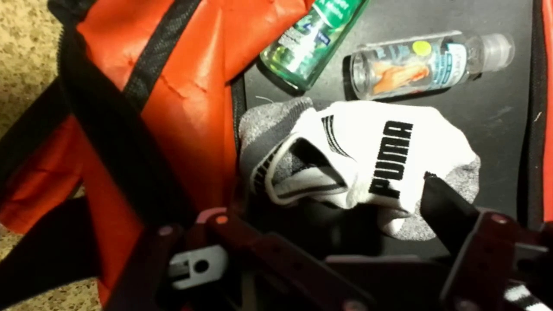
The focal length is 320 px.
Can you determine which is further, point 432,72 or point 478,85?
point 478,85

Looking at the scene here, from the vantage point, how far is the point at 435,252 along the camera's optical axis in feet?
0.80

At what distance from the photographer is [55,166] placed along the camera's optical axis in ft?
0.62

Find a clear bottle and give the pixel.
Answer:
[411,69]

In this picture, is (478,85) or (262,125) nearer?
(262,125)

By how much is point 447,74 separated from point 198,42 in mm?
147

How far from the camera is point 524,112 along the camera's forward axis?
9.21 inches

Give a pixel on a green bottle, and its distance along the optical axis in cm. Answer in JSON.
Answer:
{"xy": [311, 47], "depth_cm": 19.0}

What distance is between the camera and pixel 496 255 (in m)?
0.09

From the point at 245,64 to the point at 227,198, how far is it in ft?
0.26

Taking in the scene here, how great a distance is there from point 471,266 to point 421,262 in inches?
0.58

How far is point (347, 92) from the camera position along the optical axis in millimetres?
220

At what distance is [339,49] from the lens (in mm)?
215

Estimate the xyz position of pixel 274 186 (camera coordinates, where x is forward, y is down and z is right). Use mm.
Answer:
(195, 19, -2)

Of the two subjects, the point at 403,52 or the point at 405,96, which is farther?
the point at 405,96

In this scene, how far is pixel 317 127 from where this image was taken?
0.628 feet

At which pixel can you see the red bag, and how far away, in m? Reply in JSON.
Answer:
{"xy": [190, 134], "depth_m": 0.168}

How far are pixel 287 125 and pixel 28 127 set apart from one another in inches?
5.90

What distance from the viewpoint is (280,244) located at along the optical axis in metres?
0.09

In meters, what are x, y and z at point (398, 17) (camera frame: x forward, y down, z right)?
(0.217, -0.095, 0.082)
